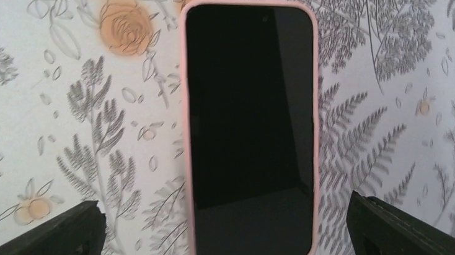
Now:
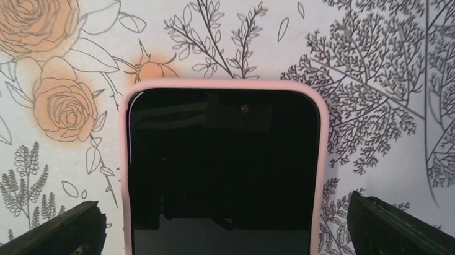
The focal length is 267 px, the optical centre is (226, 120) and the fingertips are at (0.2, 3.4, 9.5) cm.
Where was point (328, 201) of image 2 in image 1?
[319, 93]
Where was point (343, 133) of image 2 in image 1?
[323, 45]
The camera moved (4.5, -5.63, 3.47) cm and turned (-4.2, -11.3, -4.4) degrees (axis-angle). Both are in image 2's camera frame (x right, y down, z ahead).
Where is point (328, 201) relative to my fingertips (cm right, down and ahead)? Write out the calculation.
In image 1: (319, 93)
Lens distortion: small
Corrected for the turn = (319, 93) rotated by (4.2, 11.3, 4.4) degrees = (387, 80)
Shift in y = 80 - 201 = -121 px
Pixels from centre = 80 - 120 = -40 px
Depth = (focal length * move down - pixels from centre * move ahead) / shift = (267 * (-5.63) - (-40) * 3.47) / (-121) = (-1503.21 - (-138.8)) / (-121) = -1364.41 / (-121) = 11.3 cm
Right of the camera = (x - centre x) * depth / focal length = (328 - 226) * 11.3 / 267 = 4.3 cm
Down from the camera = (y - centre y) * depth / focal length = (201 - 120) * 11.3 / 267 = 3.4 cm
From the fingertips = (right, down, depth) - fingertips = (4.3, 3.4, 11.3) - (0.2, 3.4, 9.5) = (4.1, 0.0, 1.8) cm
Between the fingers? no
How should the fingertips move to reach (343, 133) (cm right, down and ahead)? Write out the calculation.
In image 1: (323, 45)
Lens distortion: small
Corrected for the turn = (323, 45) rotated by (4.2, 11.3, 4.4) degrees = (399, 25)
Shift in y = 25 - 133 = -108 px
Pixels from centre = 25 - 120 = -95 px
Depth = (focal length * move down - pixels from centre * move ahead) / shift = (267 * (-5.63) - (-95) * 3.47) / (-108) = (-1503.21 - (-329.65)) / (-108) = -1173.56 / (-108) = 10.9 cm
Right of the camera = (x - centre x) * depth / focal length = (343 - 226) * 10.9 / 267 = 4.8 cm
Down from the camera = (y - centre y) * depth / focal length = (133 - 120) * 10.9 / 267 = 0.5 cm
From the fingertips = (right, down, depth) - fingertips = (4.8, 0.5, 10.9) - (0.2, 3.4, 9.5) = (4.6, -2.9, 1.4) cm
Between the fingers? no
